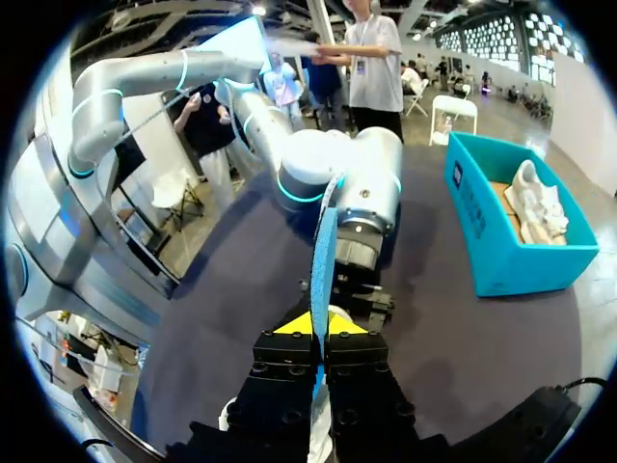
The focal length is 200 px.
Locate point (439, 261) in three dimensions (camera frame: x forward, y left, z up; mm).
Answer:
(326, -214, -45)

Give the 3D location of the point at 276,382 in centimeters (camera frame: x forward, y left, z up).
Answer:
(6.4, 1.8, -5.8)

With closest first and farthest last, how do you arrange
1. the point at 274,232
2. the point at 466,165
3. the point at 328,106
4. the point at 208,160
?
the point at 466,165
the point at 274,232
the point at 208,160
the point at 328,106

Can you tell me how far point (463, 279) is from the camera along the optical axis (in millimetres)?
290

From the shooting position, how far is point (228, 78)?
36.0cm

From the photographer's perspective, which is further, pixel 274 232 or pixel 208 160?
pixel 208 160

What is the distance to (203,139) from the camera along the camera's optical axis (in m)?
1.289

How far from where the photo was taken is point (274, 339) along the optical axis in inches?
3.34

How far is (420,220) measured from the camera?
402 millimetres

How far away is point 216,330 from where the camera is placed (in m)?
0.320

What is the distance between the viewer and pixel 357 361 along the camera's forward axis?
75mm

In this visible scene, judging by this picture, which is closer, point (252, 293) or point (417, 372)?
point (417, 372)

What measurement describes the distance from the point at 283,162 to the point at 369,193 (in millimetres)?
145

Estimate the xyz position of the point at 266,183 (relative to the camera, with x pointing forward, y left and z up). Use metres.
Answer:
(0.643, 0.185, 0.178)

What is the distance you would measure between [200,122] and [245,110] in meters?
1.255

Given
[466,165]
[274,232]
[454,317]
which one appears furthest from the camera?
[274,232]

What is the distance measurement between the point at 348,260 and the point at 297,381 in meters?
0.147

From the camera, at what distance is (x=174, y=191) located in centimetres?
185.8

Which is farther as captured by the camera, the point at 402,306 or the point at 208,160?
the point at 208,160

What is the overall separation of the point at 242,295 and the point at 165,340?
23.7 cm

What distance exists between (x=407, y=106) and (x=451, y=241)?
163.28 inches

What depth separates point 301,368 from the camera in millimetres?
73

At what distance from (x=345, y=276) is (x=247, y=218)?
0.401 m
